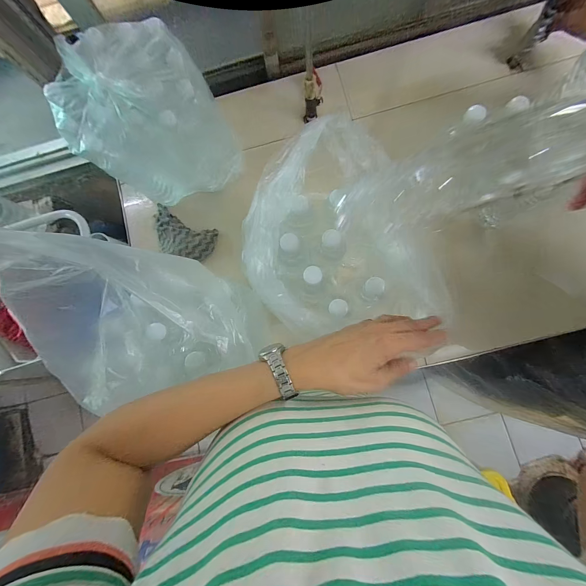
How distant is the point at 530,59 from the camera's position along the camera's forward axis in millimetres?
618

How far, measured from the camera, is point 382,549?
0.492ft

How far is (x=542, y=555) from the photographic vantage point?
0.149m

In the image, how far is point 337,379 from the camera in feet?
0.776

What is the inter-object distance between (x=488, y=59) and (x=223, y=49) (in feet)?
2.418

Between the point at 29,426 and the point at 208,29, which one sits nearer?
the point at 208,29

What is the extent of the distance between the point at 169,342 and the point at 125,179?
0.357m

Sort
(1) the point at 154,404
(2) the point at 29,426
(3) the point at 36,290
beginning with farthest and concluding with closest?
(2) the point at 29,426 > (3) the point at 36,290 > (1) the point at 154,404

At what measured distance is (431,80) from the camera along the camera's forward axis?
75.9 cm

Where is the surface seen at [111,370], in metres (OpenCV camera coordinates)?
(-0.216, 0.093, 0.303)

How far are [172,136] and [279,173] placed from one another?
291mm

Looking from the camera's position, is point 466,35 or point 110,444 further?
point 466,35

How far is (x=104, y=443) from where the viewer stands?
22.1 cm

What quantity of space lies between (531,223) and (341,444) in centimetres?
70.1

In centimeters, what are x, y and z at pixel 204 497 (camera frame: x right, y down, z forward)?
(-6.4, 14.8, 18.4)

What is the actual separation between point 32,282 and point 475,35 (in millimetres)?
1068

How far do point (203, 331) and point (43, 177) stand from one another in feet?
2.950

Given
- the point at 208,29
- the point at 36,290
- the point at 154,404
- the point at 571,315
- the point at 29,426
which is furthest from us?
the point at 29,426

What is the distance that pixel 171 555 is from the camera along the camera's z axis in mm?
157

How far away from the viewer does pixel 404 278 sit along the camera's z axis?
355 mm

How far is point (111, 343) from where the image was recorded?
309 millimetres

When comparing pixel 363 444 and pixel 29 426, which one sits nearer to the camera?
pixel 363 444

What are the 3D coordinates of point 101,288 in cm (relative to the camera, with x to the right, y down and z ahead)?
(-23.1, -0.6, 30.5)
